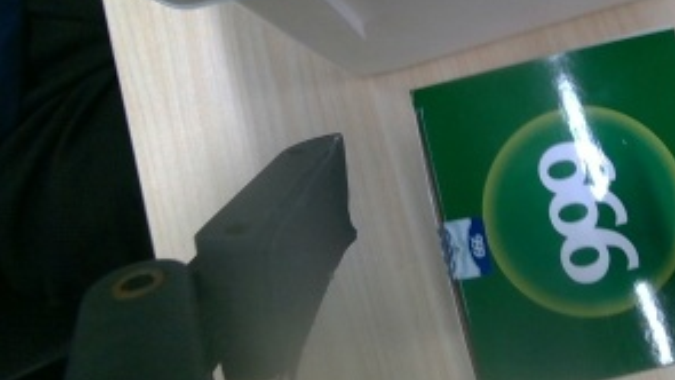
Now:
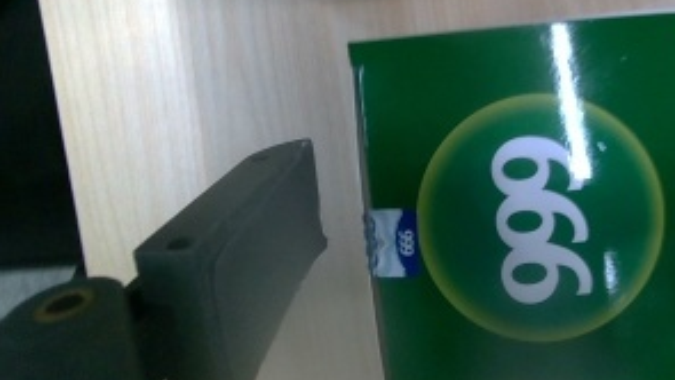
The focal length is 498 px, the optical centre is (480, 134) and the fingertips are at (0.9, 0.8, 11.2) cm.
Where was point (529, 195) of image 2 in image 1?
[573, 190]
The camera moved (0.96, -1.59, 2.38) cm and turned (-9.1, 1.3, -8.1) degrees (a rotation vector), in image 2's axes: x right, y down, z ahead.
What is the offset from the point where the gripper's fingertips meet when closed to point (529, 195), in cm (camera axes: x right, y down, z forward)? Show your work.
Same point in image 1: (573, 190)
Lens distortion: small
Corrected for the turn = (573, 190) rotated by (9.1, -1.3, 8.1) degrees = (558, 122)
Parallax in y = 122 - 195 = -73 px
Pixels from centre = 122 - 134 = -12 px
Depth = (focal length * move down - pixels from centre * move ahead) / parallax = (498 * (-1.59) - (-12) * 2.38) / (-73) = (-791.82 - (-28.56)) / (-73) = -763.26 / (-73) = 10.5 cm
Right of the camera = (x - centre x) * depth / focal length = (529 - 480) * 10.5 / 498 = 1.0 cm
Down from the camera = (y - centre y) * depth / focal length = (195 - 134) * 10.5 / 498 = 1.3 cm
Offset = (right, down, depth) - fingertips = (1.0, 1.3, 10.5) - (0.9, 0.8, 11.2) = (0.1, 0.5, -0.7) cm
Would the fingertips close on that exact spot? yes
